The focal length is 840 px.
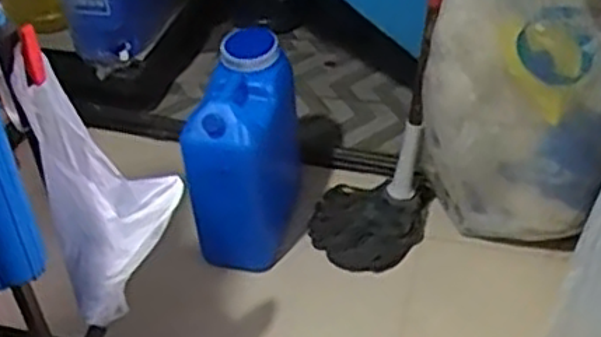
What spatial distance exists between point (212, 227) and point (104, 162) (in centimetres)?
48.1

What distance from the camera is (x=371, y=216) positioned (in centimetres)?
191.9

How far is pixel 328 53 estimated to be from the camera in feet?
8.22

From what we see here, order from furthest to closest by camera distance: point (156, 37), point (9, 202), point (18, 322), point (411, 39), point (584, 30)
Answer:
point (156, 37) → point (411, 39) → point (18, 322) → point (584, 30) → point (9, 202)

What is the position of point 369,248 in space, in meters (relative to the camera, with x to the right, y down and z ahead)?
(0.150, 0.175, 1.862)

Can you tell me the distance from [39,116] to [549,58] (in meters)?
0.87

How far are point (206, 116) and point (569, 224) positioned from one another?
74.3cm

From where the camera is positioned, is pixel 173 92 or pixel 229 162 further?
pixel 173 92

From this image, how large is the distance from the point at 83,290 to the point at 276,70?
65.6cm

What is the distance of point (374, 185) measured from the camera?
204.2 centimetres

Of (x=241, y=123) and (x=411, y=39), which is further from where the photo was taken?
(x=411, y=39)

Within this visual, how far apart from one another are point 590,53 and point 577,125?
0.453ft

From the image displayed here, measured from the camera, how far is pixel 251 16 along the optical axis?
2.56 m

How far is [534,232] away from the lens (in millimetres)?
1763

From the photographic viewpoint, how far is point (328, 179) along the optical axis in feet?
6.77

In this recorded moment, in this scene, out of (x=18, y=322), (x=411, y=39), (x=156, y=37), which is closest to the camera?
(x=18, y=322)

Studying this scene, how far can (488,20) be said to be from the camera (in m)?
1.52

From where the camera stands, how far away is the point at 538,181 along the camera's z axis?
65.04 inches

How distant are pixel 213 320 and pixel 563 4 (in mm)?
943

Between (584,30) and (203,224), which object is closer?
(584,30)

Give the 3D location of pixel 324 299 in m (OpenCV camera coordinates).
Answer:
(0.050, 0.279, 1.791)

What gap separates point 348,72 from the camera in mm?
2444

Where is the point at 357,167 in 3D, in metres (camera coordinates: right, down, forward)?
(0.142, -0.004, 2.103)
